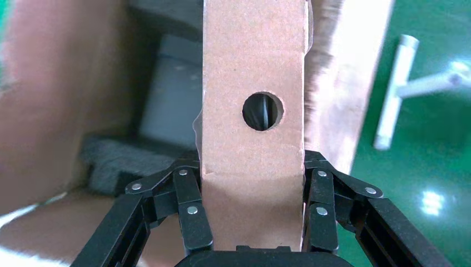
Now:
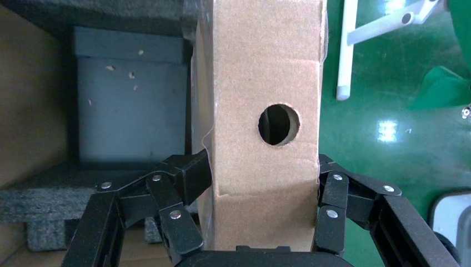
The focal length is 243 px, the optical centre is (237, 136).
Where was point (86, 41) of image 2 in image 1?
[169, 45]
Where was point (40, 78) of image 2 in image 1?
[131, 64]
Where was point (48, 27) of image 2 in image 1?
[147, 30]
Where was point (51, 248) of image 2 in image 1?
[105, 190]
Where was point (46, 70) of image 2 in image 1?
[136, 61]
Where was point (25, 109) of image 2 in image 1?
[116, 84]
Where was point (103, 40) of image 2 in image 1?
[182, 46]
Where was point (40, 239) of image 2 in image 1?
[100, 180]
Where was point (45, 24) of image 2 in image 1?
[146, 28]
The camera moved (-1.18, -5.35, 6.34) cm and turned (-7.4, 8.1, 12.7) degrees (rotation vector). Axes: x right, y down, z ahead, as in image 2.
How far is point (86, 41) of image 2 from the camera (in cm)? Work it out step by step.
In image 1: (169, 45)
Lens distortion: small
Without the rotation = (169, 45) rotated by (7.4, -8.1, -12.7) degrees = (100, 24)
Disparity in y = 24 − 41 = -17 px
Pixels from centre = 24 − 136 = -112 px
Depth = (focal length × move down − pixels from centre × move ahead) ÷ disparity = (243 × (-5.35) − (-112) × 6.34) ÷ (-17) = (-1300.05 − (-710.08)) ÷ (-17) = -589.97 ÷ (-17) = 34.7 cm
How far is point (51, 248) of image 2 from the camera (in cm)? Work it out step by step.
In image 1: (105, 190)
Lens distortion: small
Without the rotation = (105, 190) rotated by (7.4, -8.1, -12.7) degrees = (75, 194)
Disparity in y = 194 − 248 = -54 px
Pixels from centre = 194 − 136 = 58 px
Depth = (focal length × move down − pixels from centre × move ahead) ÷ disparity = (243 × (-5.35) − 58 × 6.34) ÷ (-54) = (-1300.05 − 367.72) ÷ (-54) = -1667.77 ÷ (-54) = 30.9 cm
